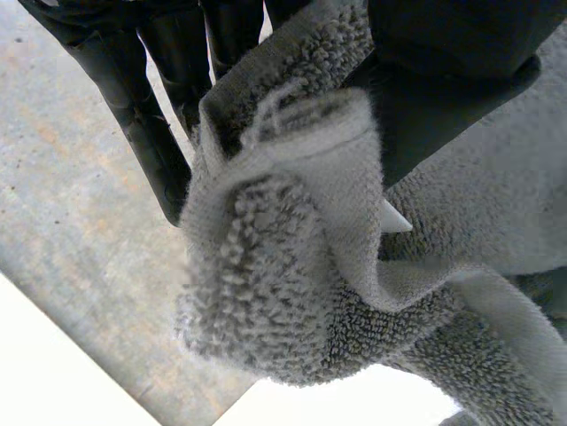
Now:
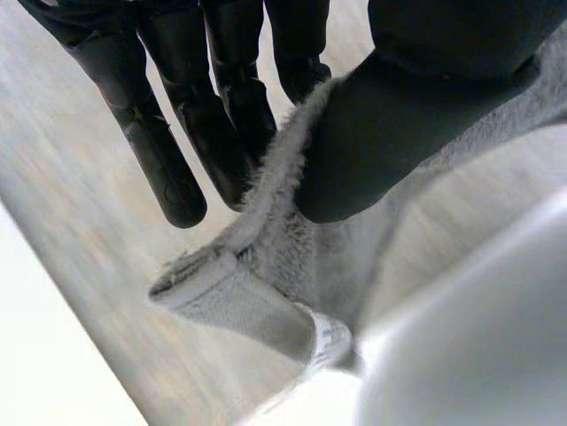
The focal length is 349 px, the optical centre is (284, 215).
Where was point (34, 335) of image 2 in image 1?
[37, 361]
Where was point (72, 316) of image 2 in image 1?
[67, 338]
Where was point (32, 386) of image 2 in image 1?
[44, 403]
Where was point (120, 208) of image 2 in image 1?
[91, 237]
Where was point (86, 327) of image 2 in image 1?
[82, 345]
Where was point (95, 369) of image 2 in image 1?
[96, 379]
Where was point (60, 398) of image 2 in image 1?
[71, 408]
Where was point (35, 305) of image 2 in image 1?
[33, 335]
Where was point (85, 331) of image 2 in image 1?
[82, 349]
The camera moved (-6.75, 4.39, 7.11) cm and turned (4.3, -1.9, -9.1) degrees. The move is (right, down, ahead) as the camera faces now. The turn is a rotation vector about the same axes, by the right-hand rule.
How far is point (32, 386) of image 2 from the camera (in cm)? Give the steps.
Same point in image 1: (44, 403)
Lens distortion: small
With the camera's turn undone = (44, 403) rotated by (-4.3, 1.9, 9.1) degrees = (23, 392)
Parallax in x = 23 - 32 = -9 px, too small to triangulate
Depth ≈ 49.5 cm
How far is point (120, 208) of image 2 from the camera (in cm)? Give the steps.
Same point in image 1: (91, 237)
Lens distortion: small
With the camera's turn undone = (91, 237) rotated by (-4.3, 1.9, 9.1) degrees = (102, 233)
Parallax in y = 233 - 208 = 25 px
Pixels from centre = 233 - 215 = 18 px
Depth = (focal length · move down - pixels from centre · move ahead) / parallax = (349 · 4.39 - 18 · 7.11) / 25 = (1532.11 - 127.98) / 25 = 1404.13 / 25 = 56.2 cm
